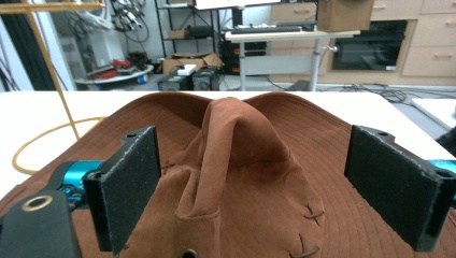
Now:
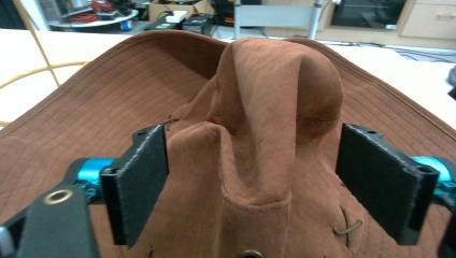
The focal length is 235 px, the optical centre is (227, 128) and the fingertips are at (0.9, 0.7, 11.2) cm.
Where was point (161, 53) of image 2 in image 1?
[162, 109]
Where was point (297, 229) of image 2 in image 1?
[254, 251]
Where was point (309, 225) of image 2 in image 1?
[266, 249]
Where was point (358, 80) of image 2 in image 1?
[331, 124]
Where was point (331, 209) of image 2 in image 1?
[289, 236]
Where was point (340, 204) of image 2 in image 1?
[299, 233]
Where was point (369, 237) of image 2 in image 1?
out of view
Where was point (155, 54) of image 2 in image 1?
[157, 110]
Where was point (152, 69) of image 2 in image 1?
[154, 123]
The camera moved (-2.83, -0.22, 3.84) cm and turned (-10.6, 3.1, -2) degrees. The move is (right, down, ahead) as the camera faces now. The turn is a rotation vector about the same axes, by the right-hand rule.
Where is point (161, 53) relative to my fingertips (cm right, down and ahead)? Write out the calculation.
Match in image 1: (162, 109)
Lens distortion: small
Corrected for the turn = (162, 109) rotated by (10.6, -3.1, 2) degrees = (147, 61)
Parallax in x = 147 - 161 = -14 px
Pixels from centre = 147 - 227 = -80 px
Depth = (focal length * move right - pixels from centre * move ahead) / parallax = (235 * (-2.83) - (-80) * 3.84) / (-14) = (-665.05 - (-307.2)) / (-14) = -357.85 / (-14) = 25.6 cm
Right of the camera = (x - centre x) * depth / focal length = (161 - 227) * 25.6 / 235 = -7.2 cm
Down from the camera = (y - centre y) * depth / focal length = (53 - 128) * 25.6 / 235 = -8.2 cm
Offset = (right, down, depth) - fingertips = (-7.2, -8.2, 25.6) - (0.9, 0.7, 11.2) = (-8.1, -8.9, 14.4) cm
Between the fingers? no
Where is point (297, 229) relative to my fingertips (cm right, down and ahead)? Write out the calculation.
Match in image 1: (254, 251)
Lens distortion: small
Corrected for the turn = (254, 251) rotated by (10.6, -3.1, 2) degrees = (236, 200)
Parallax in x = 236 - 297 = -61 px
Pixels from centre = 236 - 227 = 9 px
Depth = (focal length * move right - pixels from centre * move ahead) / parallax = (235 * (-2.83) - 9 * 3.84) / (-61) = (-665.05 - 34.56) / (-61) = -699.61 / (-61) = 11.5 cm
Right of the camera = (x - centre x) * depth / focal length = (297 - 227) * 11.5 / 235 = 3.4 cm
Down from the camera = (y - centre y) * depth / focal length = (229 - 128) * 11.5 / 235 = 4.9 cm
Offset = (right, down, depth) - fingertips = (3.4, 4.9, 11.5) - (0.9, 0.7, 11.2) = (2.5, 4.2, 0.3) cm
Between the fingers? no
